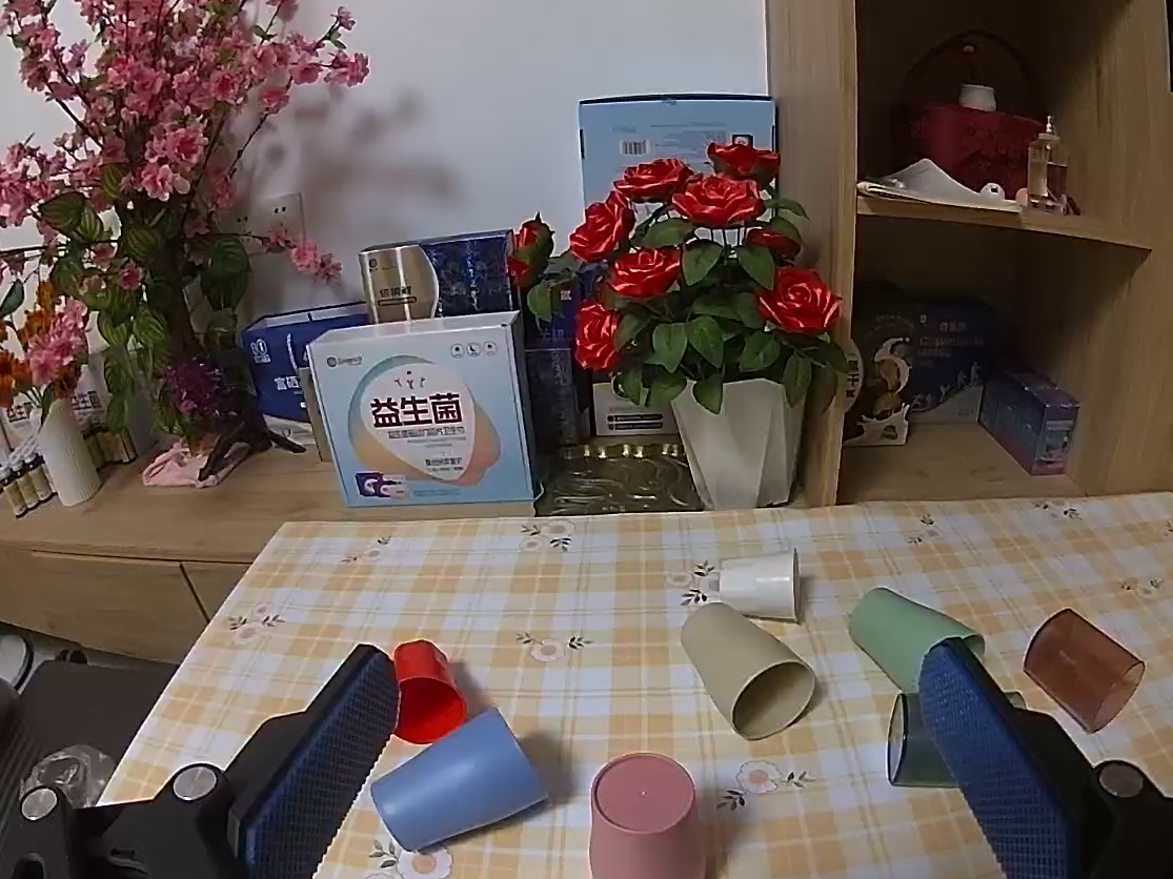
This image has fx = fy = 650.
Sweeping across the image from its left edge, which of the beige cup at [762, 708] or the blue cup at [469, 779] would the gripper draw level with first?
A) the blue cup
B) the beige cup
A) the blue cup
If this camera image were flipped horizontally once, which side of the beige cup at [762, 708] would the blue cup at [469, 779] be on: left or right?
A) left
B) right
B) right
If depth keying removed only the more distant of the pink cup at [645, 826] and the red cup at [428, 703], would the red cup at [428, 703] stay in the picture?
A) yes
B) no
B) no
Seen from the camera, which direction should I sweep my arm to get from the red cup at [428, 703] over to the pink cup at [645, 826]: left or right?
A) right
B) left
A) right
